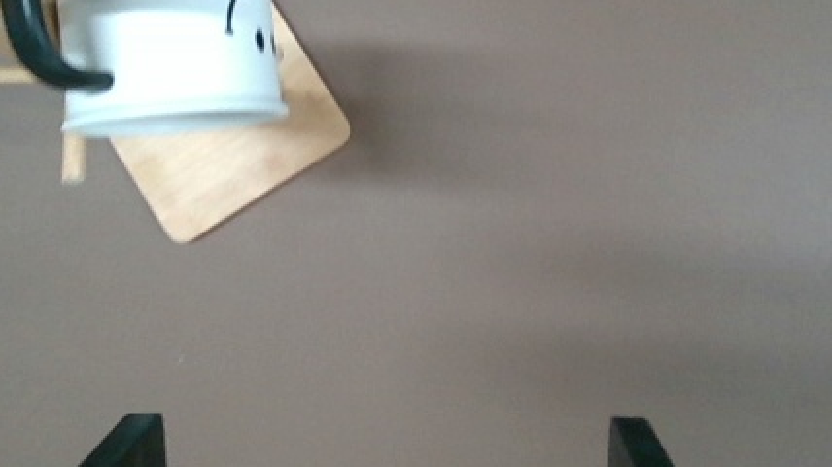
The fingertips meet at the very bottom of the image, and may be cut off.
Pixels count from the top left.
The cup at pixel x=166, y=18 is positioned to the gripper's left.
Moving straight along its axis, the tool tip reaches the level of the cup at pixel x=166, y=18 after 13.7 centimeters.
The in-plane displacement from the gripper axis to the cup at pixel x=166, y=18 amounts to 9.4 centimeters left and 11.0 centimeters up.
